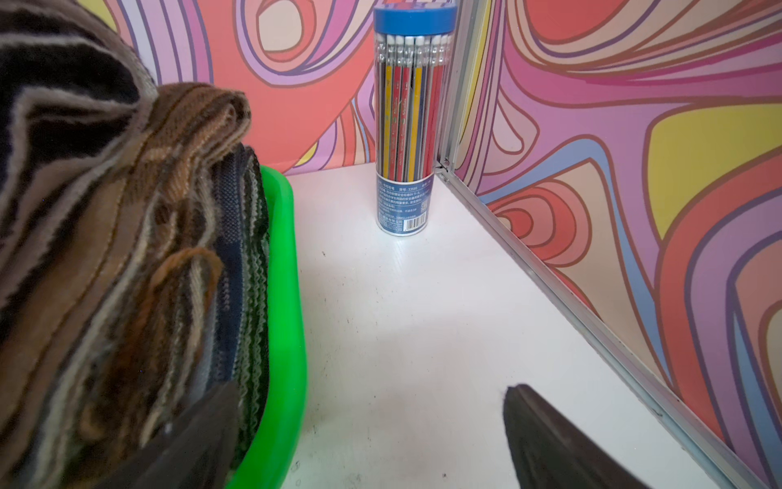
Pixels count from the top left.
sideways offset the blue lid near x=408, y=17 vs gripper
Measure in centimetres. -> right: 2.0 cm
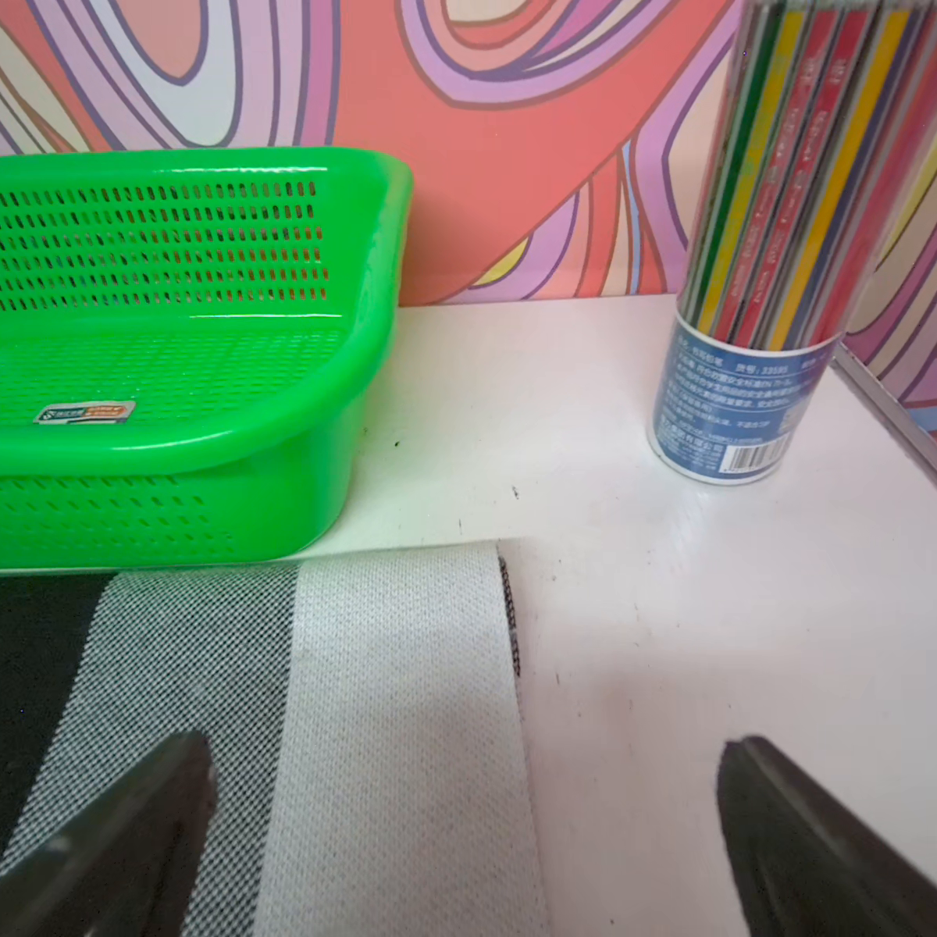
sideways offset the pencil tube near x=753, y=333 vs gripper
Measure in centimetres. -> right: 10.8 cm
